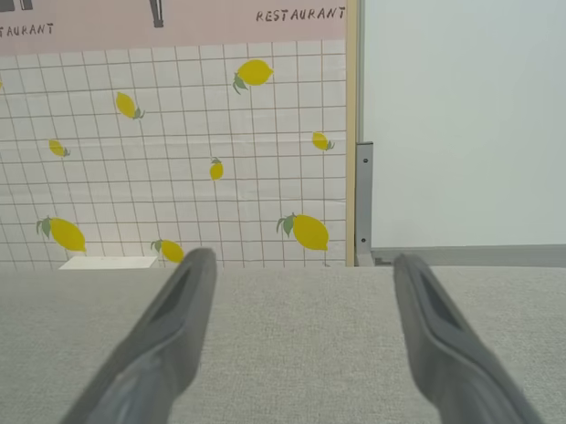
the surface at <554, 80> z distance from camera = 101 centimeters
the surface at <145, 67> / the surface at <136, 21> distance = 9 centimeters
the surface at <195, 179> z distance from camera = 100 centimeters
the surface at <175, 194> distance from lens = 102 centimeters
the surface at <175, 194> → the surface at <554, 80> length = 89 centimeters
the surface at <437, 2> depth (from camera) = 97 centimeters
